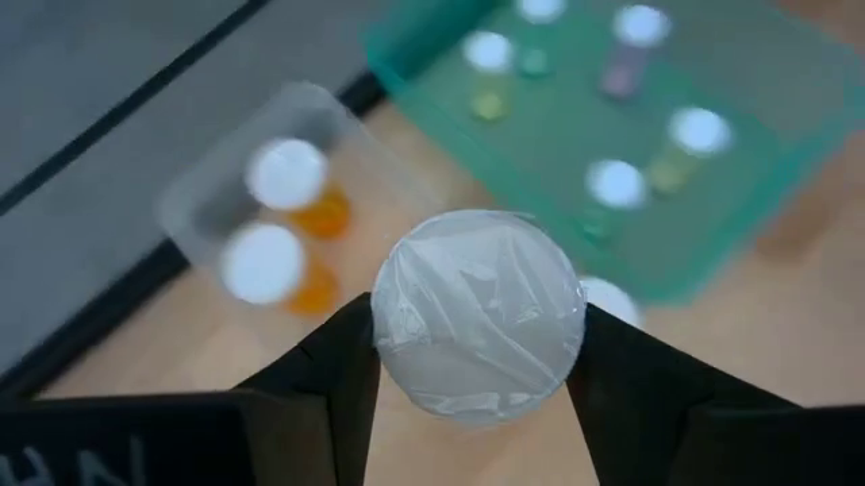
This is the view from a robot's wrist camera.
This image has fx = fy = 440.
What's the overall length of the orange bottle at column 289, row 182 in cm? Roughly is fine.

7 cm

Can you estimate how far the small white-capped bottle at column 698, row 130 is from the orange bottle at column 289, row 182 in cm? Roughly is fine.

24 cm

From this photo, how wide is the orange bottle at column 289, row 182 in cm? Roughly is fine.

4 cm

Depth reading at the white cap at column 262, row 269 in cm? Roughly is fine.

24 cm

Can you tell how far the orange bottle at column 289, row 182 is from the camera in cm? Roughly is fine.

25 cm

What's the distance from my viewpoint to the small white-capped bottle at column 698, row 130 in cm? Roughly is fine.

25 cm

